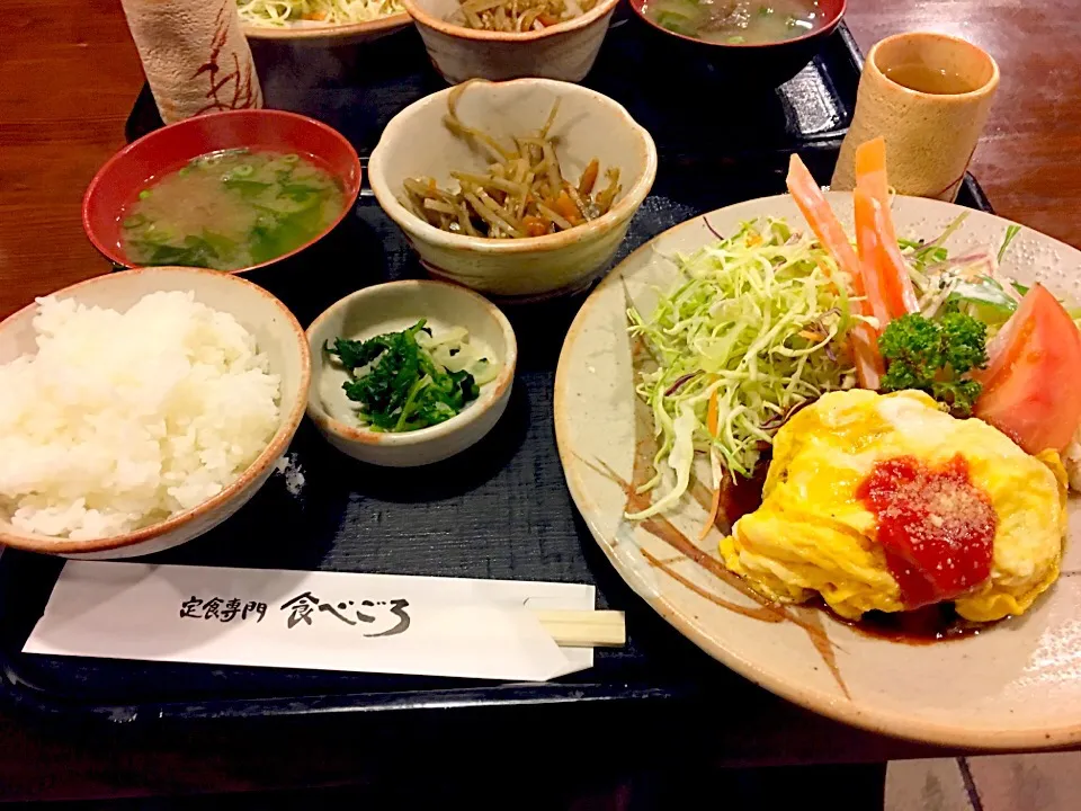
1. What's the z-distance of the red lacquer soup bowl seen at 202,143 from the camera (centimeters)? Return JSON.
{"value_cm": 45.3}
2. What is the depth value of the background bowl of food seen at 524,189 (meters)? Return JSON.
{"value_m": 0.423}
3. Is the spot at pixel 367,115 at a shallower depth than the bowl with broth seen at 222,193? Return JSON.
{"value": false}
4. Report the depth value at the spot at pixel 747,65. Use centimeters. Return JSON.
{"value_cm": 46.9}
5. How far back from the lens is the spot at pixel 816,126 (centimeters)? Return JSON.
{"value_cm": 49.8}
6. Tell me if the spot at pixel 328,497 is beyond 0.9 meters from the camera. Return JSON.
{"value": false}
